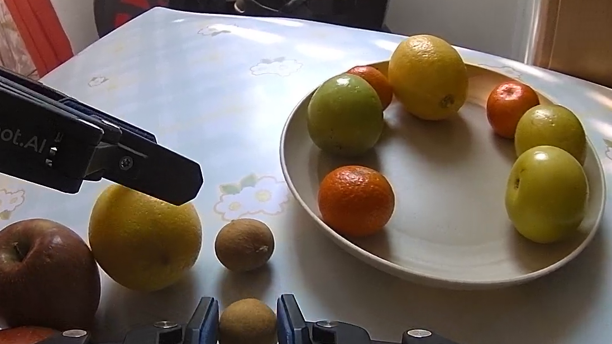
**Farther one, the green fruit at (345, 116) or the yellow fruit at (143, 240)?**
the green fruit

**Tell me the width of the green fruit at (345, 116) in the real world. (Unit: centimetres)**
approximately 4.4 cm

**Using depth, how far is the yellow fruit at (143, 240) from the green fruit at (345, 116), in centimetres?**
approximately 12.8 cm

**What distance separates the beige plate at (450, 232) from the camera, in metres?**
approximately 0.200 m

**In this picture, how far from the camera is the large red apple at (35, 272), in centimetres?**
approximately 16.5 cm

